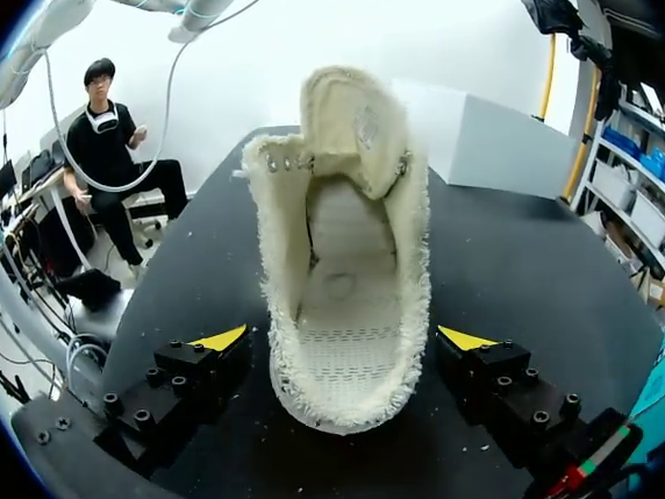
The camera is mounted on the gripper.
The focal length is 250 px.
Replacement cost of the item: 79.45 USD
What is the distance between the camera and pixel (245, 436) in cm? Answer in a sentence. Answer: Seen from the camera, pixel (245, 436) lies at a depth of 9.5 centimetres.
what is distance of the shoe at (343, 272) to the camera
I need it in cm. Answer in a sentence. Answer: The shoe at (343, 272) lies at roughly 17.3 centimetres from the camera.
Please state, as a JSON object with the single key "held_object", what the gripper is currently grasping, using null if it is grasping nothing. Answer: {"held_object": null}
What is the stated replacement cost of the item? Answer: 79.45 USD
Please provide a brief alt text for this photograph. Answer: Cream fringed footwear on a dark tabletop
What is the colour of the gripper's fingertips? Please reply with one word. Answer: Yellow
